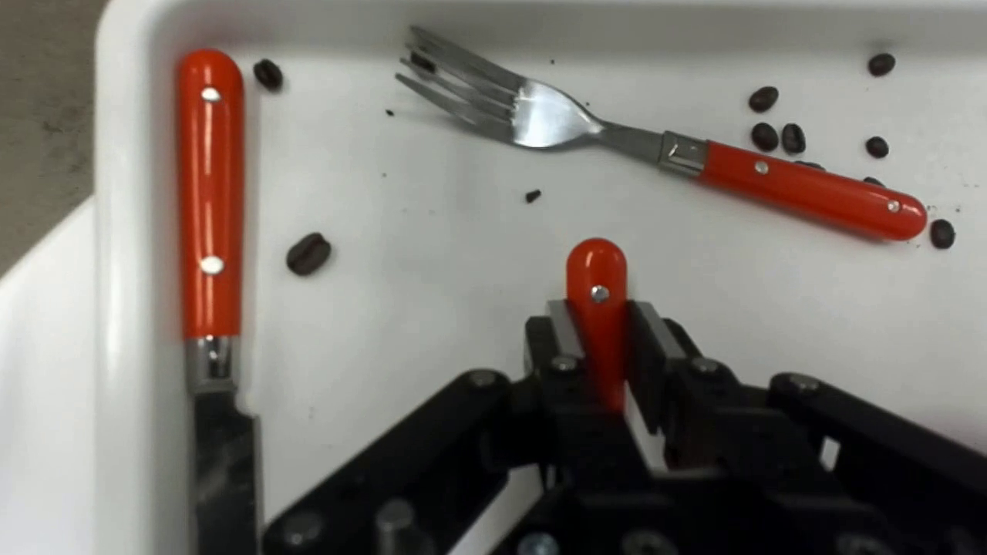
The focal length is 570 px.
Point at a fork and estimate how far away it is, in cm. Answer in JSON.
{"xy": [519, 110], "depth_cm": 18.7}
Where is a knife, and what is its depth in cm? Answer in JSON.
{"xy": [210, 82], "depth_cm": 16.1}
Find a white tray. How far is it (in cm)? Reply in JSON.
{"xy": [793, 297], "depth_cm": 20.0}
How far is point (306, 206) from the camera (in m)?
0.176
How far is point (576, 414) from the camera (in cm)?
10.4
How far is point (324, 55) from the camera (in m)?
0.178
